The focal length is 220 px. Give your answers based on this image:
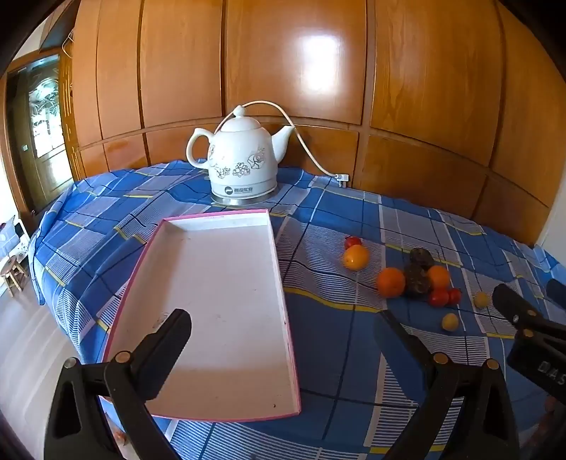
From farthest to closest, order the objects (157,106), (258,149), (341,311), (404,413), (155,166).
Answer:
(155,166), (157,106), (258,149), (341,311), (404,413)

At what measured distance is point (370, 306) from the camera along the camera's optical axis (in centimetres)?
24.3

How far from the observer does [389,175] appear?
49.4cm

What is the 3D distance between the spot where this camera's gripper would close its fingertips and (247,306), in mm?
119

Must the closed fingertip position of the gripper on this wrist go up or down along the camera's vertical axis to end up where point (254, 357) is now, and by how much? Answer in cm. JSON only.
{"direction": "down", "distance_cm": 7.2}

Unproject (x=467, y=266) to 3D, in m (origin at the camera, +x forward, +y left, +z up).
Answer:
(0.303, -0.358, -0.037)

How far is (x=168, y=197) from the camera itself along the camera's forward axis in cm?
44.1

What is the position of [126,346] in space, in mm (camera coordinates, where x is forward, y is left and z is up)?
(179, 173, -112)

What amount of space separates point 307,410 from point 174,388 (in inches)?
4.86

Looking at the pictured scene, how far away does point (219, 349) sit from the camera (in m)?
0.195

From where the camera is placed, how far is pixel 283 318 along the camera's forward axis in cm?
20.6

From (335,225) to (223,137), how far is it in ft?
0.888

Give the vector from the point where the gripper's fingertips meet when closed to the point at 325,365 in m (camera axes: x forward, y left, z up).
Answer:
(0.054, -0.043, -0.080)

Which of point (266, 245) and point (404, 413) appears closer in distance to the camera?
point (404, 413)

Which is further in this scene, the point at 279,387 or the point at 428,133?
the point at 428,133

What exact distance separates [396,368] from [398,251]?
0.304m

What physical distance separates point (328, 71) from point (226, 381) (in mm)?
604

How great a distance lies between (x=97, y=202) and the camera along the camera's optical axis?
49.2 centimetres

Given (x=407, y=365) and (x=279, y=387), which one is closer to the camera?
(x=407, y=365)

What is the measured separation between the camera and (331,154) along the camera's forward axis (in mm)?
516

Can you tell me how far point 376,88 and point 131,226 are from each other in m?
0.616

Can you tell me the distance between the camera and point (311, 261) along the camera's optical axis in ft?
0.992

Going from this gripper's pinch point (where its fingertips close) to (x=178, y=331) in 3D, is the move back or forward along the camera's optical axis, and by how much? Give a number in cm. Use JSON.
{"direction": "back", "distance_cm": 4.2}

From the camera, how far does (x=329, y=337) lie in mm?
210

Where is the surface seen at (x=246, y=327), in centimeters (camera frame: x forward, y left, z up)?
(21.8, 3.7, -8.5)

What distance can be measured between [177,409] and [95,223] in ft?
1.629

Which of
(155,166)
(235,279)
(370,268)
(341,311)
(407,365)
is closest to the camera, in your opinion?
(407,365)
